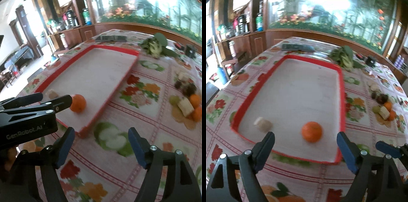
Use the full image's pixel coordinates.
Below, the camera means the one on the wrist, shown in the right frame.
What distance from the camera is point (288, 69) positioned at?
0.294 meters

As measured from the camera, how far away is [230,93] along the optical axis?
201 mm

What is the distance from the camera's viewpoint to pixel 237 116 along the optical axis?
15.0 cm

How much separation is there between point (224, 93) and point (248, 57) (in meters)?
1.347

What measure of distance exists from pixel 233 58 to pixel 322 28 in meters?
1.259

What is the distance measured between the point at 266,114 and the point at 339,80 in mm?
223

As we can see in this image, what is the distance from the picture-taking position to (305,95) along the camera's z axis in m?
0.232

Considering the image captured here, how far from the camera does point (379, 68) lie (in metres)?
0.476

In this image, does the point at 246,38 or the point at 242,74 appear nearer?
the point at 242,74

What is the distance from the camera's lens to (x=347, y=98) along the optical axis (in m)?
0.251

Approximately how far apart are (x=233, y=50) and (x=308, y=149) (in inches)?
58.52

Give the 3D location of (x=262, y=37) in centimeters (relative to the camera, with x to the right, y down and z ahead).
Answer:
(-63.5, -92.8, 105.1)

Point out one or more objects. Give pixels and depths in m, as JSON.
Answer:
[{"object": "red-rimmed tray", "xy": [342, 99], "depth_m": 0.211}, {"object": "dark flat box", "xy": [298, 47], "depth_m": 0.423}, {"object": "pale beige fruit chunk", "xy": [263, 124], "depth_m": 0.149}]

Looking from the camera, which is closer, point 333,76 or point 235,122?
point 235,122

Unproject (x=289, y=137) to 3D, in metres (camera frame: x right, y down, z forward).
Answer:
(-0.032, 0.065, 0.163)

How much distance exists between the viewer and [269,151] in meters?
0.087

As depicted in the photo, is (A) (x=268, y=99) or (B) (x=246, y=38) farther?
(B) (x=246, y=38)

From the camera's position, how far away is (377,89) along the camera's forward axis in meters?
0.284
